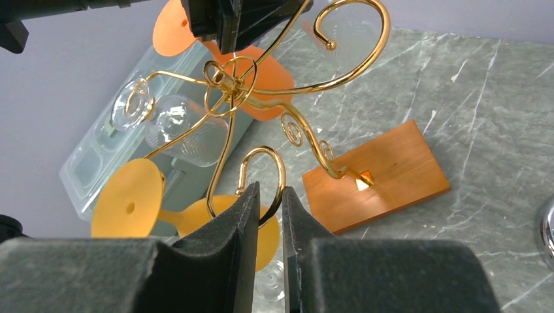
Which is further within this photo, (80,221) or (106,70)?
(80,221)

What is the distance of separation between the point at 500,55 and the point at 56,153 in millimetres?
850

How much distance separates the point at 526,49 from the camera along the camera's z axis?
447 millimetres

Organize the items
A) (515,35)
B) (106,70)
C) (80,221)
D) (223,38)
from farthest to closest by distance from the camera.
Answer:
(80,221) > (106,70) > (515,35) > (223,38)

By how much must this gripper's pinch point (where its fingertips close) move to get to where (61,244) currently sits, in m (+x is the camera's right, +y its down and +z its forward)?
(-0.021, -0.008, -0.116)

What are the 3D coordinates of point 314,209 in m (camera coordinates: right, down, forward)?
(0.056, 0.094, 0.491)

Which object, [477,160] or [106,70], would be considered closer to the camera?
[477,160]

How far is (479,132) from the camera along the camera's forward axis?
43.2 centimetres

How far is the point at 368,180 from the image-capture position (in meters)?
0.460

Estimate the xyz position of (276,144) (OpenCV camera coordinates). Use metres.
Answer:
(-0.012, -0.023, 0.612)

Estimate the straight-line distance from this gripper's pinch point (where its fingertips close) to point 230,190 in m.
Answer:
0.488

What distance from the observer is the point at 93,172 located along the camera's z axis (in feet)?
1.707

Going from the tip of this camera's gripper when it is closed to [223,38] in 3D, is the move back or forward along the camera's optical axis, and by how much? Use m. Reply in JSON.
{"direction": "forward", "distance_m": 0.042}

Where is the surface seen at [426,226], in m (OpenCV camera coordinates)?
(0.213, 0.105, 0.416)

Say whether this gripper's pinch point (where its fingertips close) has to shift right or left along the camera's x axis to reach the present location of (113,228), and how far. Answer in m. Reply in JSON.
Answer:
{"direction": "left", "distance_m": 0.116}

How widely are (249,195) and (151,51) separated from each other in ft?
1.941

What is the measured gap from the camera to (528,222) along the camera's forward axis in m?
0.362

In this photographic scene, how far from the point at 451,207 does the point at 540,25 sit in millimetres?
309

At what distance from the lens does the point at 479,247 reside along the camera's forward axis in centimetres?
37.6

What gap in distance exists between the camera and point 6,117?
504mm

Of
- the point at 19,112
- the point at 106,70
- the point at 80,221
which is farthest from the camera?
the point at 80,221

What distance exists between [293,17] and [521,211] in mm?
385

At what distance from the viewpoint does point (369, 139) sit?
0.515m

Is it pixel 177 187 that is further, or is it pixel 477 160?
pixel 177 187

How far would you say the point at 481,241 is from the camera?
1.238 ft

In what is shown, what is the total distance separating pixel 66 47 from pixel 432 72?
67.7cm

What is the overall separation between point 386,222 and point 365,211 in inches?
1.41
